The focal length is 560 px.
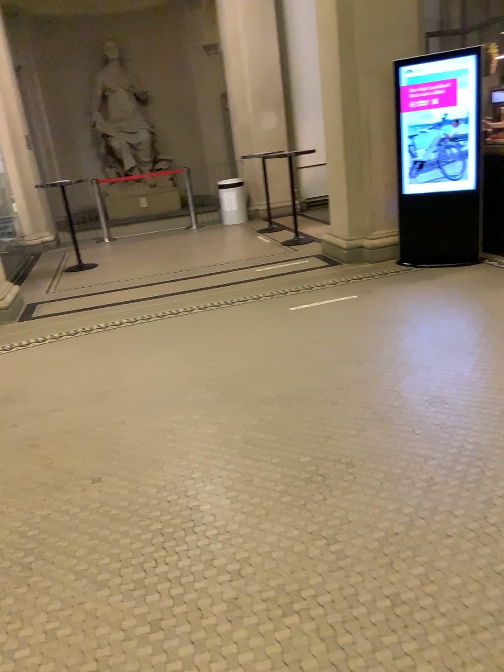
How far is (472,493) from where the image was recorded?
206cm

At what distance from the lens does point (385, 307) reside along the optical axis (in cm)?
428

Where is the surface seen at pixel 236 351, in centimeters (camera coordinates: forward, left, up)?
(376, 10, -16)

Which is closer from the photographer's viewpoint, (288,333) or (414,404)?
(414,404)

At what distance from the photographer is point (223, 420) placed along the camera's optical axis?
2.86m

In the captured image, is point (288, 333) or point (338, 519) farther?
point (288, 333)

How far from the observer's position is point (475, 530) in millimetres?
1885

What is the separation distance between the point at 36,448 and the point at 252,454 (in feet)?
3.70

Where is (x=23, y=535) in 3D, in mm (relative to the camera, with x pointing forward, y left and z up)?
(2156, 880, -801)

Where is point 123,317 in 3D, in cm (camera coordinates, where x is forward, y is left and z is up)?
(489, 112, 10)

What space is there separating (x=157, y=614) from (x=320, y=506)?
27.9 inches

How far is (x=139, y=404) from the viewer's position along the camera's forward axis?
317cm

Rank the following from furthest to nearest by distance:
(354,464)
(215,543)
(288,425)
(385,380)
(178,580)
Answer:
(385,380)
(288,425)
(354,464)
(215,543)
(178,580)

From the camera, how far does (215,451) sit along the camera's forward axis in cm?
258

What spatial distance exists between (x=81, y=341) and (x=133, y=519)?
98.2 inches

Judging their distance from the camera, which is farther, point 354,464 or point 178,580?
point 354,464

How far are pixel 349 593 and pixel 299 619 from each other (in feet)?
0.58

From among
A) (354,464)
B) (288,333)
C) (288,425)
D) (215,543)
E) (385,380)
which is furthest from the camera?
(288,333)

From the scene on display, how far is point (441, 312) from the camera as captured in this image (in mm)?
4016

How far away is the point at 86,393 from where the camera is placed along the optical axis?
11.1 feet

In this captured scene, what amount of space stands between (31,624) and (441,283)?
4.00m

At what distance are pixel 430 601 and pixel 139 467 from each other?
1.37 metres

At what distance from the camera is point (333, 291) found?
4887mm
